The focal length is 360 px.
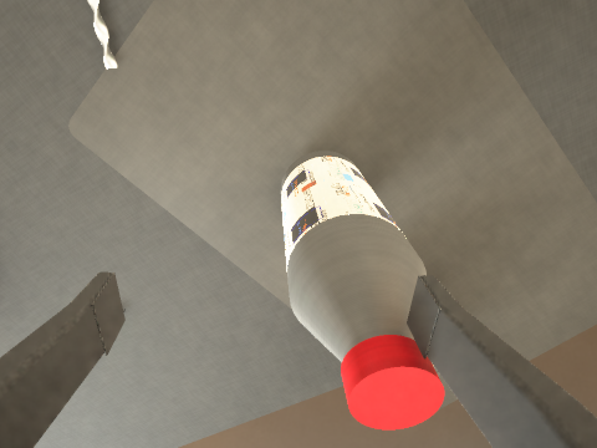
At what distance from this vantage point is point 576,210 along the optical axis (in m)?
0.300

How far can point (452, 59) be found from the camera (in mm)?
240

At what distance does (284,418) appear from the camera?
738 mm

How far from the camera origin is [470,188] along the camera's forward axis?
0.930 ft

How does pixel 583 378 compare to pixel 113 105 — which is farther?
pixel 583 378

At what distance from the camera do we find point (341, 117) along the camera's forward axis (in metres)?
0.251

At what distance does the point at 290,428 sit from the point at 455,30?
725 millimetres

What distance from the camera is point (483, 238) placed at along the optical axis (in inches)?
12.01

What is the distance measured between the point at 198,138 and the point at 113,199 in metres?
0.085

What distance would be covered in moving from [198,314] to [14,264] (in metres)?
0.162

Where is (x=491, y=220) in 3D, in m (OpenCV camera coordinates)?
(0.152, -0.002, 0.298)

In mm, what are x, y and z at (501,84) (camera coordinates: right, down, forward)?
(133, -93, 250)

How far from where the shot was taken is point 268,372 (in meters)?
0.361

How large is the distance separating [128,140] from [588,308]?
16.48 inches

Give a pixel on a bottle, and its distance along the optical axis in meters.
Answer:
(357,289), 0.135 meters

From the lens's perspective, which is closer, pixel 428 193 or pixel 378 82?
pixel 378 82

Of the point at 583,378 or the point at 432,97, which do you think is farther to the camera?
the point at 583,378

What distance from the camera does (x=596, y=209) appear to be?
301mm
